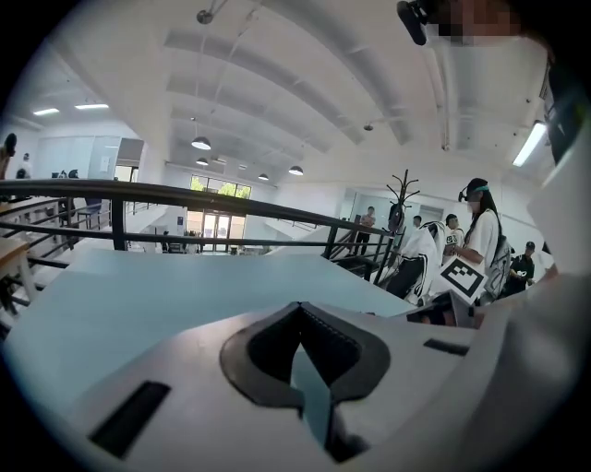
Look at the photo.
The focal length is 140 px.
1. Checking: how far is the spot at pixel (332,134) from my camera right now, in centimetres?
Around 368.0 cm.
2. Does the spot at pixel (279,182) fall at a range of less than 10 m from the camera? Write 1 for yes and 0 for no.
1
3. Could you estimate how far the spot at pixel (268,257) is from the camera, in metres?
Around 0.709 m.
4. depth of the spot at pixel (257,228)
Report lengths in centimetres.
Around 680.4 cm.
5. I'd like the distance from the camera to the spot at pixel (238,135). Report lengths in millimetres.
Around 3934 mm.
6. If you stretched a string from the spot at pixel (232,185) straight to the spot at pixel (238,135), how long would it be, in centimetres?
Around 267.1 cm.
